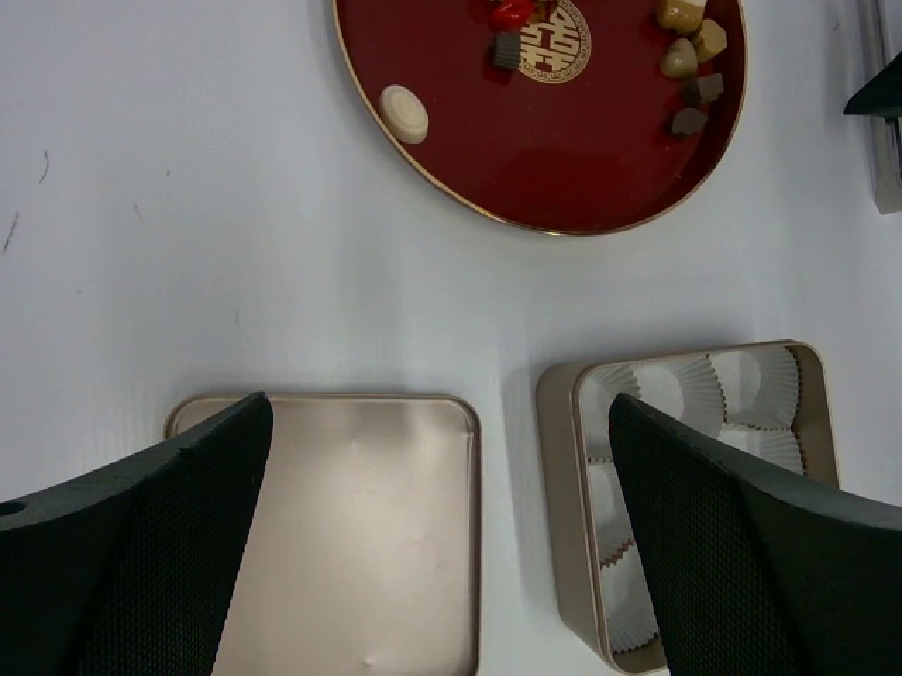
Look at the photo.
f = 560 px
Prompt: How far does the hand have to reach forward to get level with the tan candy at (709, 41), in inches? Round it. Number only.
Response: 14

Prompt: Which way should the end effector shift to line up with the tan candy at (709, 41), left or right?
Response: right

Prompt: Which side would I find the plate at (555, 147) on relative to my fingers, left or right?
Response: right

